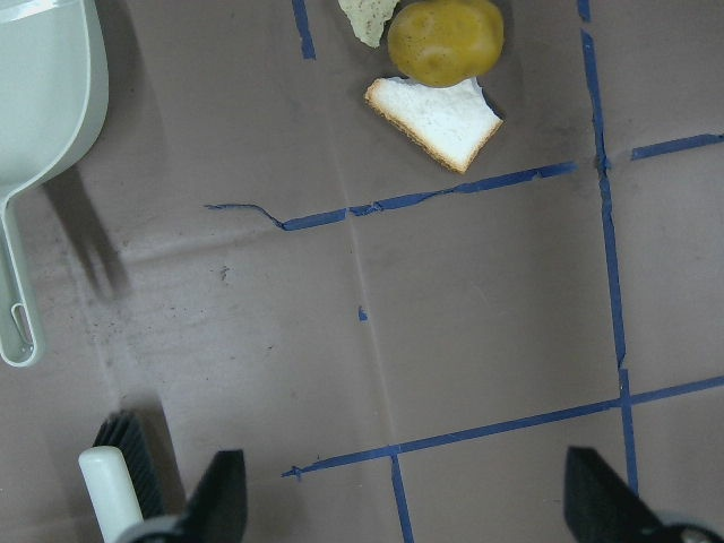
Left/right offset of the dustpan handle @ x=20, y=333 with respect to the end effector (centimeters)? left 28.1 centimeters
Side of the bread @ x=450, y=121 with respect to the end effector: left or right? right
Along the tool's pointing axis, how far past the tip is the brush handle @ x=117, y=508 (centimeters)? 28.0 centimeters
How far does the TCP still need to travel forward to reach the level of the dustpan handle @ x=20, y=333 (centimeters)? 24.7 centimeters
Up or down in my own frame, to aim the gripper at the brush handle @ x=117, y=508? down
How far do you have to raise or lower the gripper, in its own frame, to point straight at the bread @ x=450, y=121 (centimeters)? up 15.3 centimeters
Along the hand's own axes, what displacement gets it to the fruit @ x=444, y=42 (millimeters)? right 47 millimeters, up 203 millimeters and forward 261 millimeters
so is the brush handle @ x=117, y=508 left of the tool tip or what yep
